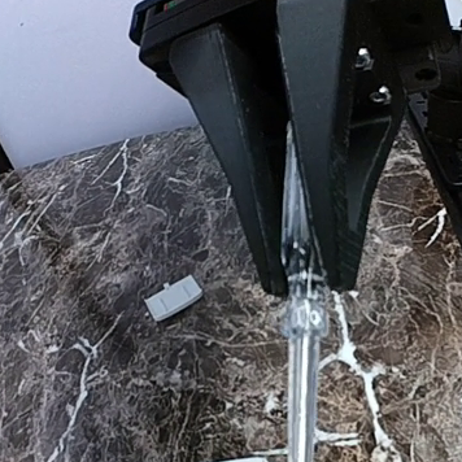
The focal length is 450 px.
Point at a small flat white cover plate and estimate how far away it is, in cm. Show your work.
Position in the image: (174, 297)
Edges: (150, 311), (198, 283)
Span in the image = √((198 − 150)² + (311 − 283)²) = 56 px
Actual span ≈ 5.0 cm
Distance from the camera = focal length × actual span / span in the image = 450 × 5.0 / 56 = 40.2 cm
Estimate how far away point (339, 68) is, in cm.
10.0
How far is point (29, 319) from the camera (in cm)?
40.3
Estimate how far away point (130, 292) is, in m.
0.406
